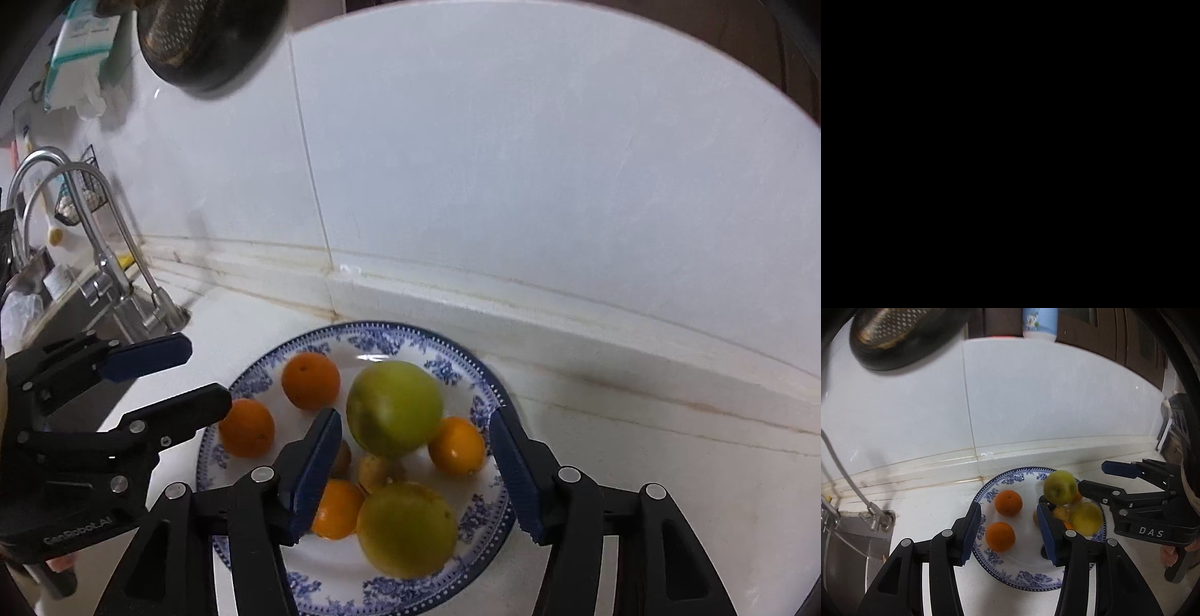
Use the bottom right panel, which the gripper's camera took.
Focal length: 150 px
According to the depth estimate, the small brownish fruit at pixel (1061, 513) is 19.0 centimetres from the camera.
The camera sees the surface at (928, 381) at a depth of 15.8 centimetres.
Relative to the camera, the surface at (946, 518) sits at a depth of 21.2 centimetres.
